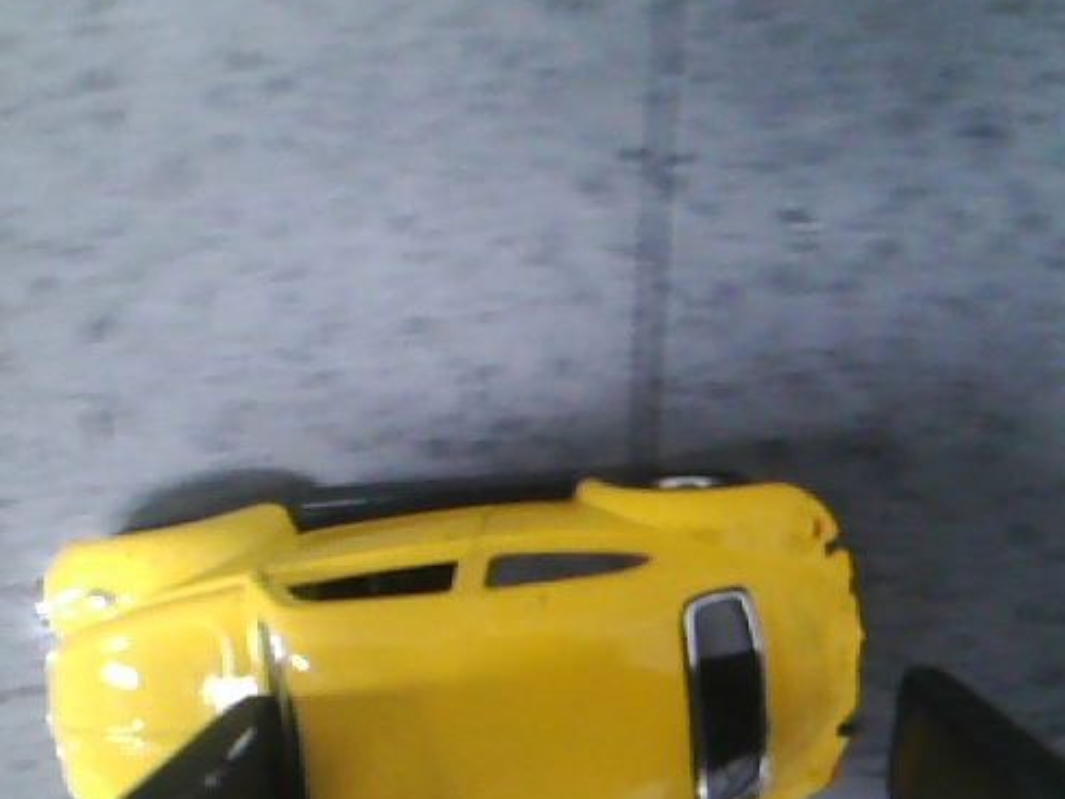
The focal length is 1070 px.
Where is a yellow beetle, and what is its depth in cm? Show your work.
Pixel: (577, 677)
Edges: (52, 701), (857, 674)
Span in pixels = sqrt((857 - 52)^2 + (701 - 674)^2) = 805 px
True span ≈ 8.9 cm
Depth = focal length * true span / span in pixels = 1070 * 8.9 / 805 = 11.8 cm
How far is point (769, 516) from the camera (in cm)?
12.1
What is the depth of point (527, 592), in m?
0.11
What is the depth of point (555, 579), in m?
0.11
